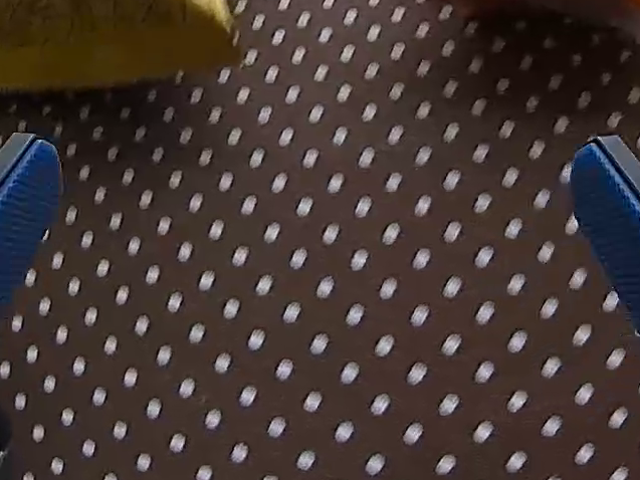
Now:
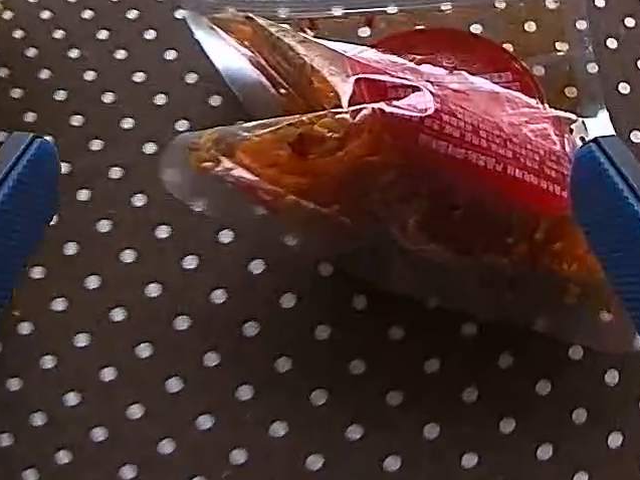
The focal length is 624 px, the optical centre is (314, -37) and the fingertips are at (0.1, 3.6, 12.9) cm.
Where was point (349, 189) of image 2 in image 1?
out of view
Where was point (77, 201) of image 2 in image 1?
[281, 6]
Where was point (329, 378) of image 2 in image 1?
[485, 93]
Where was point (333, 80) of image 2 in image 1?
out of view
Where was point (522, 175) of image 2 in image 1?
out of view
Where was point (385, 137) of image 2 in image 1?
out of view
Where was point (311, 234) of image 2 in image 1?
out of view
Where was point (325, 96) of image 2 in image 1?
out of view
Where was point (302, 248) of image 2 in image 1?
[454, 16]
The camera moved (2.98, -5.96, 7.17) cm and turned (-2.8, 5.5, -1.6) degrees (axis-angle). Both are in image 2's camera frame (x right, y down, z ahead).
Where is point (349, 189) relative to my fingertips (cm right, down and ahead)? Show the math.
Match in image 1: out of view, so can't triangulate
Estimated depth ≈ 11.3 cm
Right of the camera ≈ 0.7 cm
Down from the camera ≈ 4.3 cm
Offset = (right, down, depth) - fingertips = (0.7, 4.3, 11.3) - (0.1, 3.6, 12.9) = (0.6, 0.7, -1.6) cm
Would closing now pinch that exact spot? yes
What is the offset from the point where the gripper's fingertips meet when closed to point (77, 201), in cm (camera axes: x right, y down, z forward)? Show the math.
Match in image 1: (281, 6)
Lens distortion: too large to triangulate
Estimated depth ≈ 14.9 cm
Right of the camera ≈ -6.3 cm
Down from the camera ≈ 6.4 cm
Offset = (right, down, depth) - fingertips = (-6.3, 6.4, 14.9) - (0.1, 3.6, 12.9) = (-6.4, 2.8, 2.0) cm
Would closing now pinch that exact spot? no
